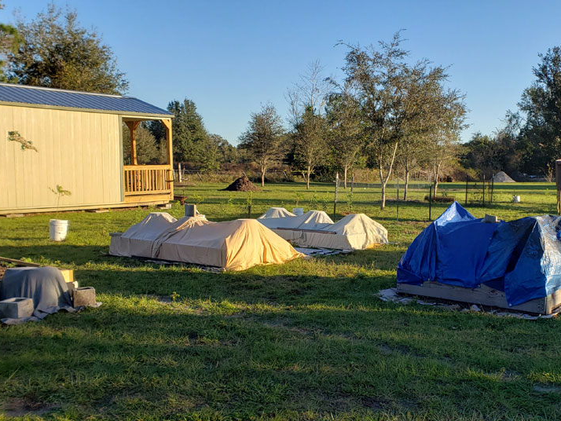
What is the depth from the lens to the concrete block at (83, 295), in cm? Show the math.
Opposite edges: (72, 297), (96, 297)
Real size parallel to the image plane ~ 31.0 cm
Apparent size = 96 - 72 = 24 px
Focal length ~ 530 px
Depth = focal length * real size / apparent size = 530 * 31.0 / 24 = 684.6 cm
